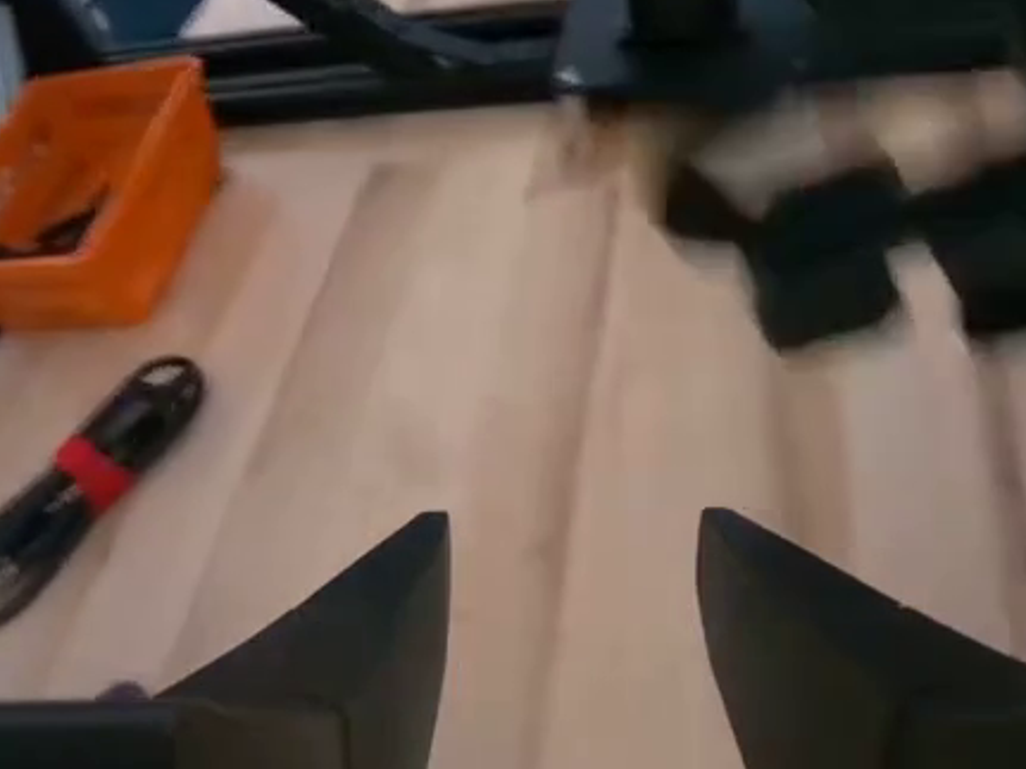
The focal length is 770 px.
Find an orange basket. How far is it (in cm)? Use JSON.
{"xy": [103, 141], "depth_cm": 45.1}
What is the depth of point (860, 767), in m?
0.07
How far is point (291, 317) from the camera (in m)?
0.37
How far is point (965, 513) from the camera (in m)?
0.25
